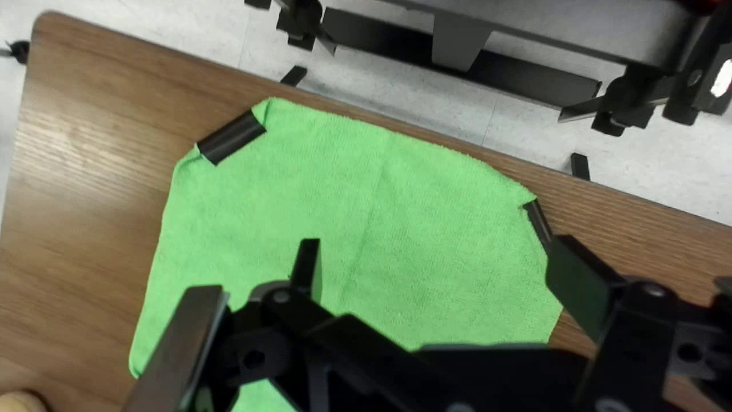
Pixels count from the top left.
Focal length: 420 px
Input: Find the true width of the black strip at x=242, y=129.
Output: roughly 1.9 cm
Input: Guess how far the green cloth at x=433, y=256 is from the lens.
Output: 29.8 cm or so.
Input: Along its longest axis, how long is the black strip at x=242, y=129?
Output: Probably 4.8 cm.
Input: please estimate depth for the black strip at x=242, y=129
Output: Depth: 30.3 cm.
